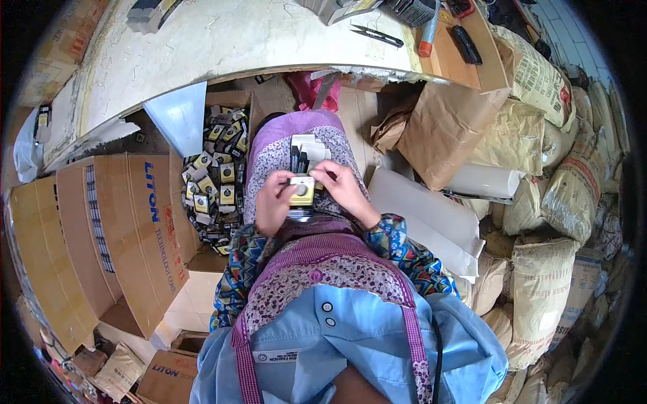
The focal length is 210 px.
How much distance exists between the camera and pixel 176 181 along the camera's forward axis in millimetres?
575

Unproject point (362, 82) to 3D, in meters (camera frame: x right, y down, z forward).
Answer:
(0.220, -0.615, 0.901)

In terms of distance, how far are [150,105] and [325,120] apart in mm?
406

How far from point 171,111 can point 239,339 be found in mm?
392

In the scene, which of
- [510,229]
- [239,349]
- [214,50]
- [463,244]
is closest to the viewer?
[239,349]

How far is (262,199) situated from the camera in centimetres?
35.1

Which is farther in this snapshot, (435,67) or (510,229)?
(510,229)

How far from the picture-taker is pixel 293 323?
0.610 feet

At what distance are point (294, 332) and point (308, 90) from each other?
33.94 inches

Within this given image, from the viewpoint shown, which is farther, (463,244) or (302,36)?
(463,244)

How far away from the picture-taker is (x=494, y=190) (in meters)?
0.71

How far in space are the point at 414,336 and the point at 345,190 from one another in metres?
0.27

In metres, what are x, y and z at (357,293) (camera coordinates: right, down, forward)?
(0.042, 0.095, 0.207)

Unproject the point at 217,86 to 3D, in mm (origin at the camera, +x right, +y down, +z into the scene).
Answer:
(-481, -562, 786)

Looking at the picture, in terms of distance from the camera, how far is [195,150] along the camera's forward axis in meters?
0.36

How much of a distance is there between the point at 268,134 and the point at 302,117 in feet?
0.31

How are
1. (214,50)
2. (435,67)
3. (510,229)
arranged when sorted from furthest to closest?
1. (510,229)
2. (435,67)
3. (214,50)

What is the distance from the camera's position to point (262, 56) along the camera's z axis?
0.879 ft

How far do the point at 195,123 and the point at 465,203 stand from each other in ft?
4.29

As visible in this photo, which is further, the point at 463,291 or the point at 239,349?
the point at 463,291

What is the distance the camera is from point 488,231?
100.2 cm

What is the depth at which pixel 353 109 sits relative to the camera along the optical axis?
0.99 meters

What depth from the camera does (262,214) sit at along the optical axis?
0.35m
